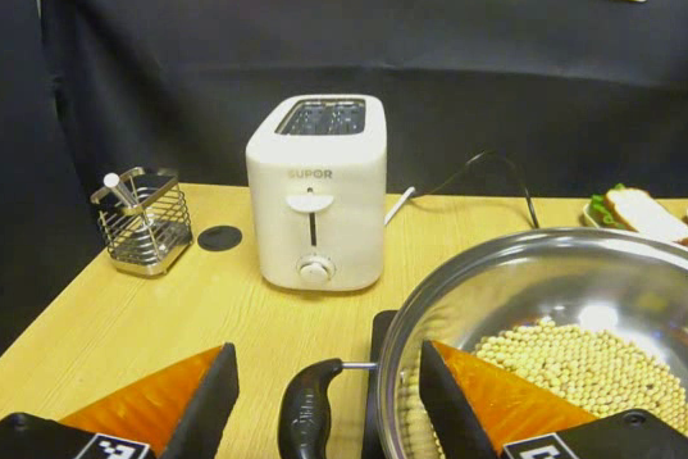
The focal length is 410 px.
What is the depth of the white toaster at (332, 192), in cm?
33.0
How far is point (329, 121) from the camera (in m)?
0.384
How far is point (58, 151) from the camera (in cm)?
57.7
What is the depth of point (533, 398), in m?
0.095
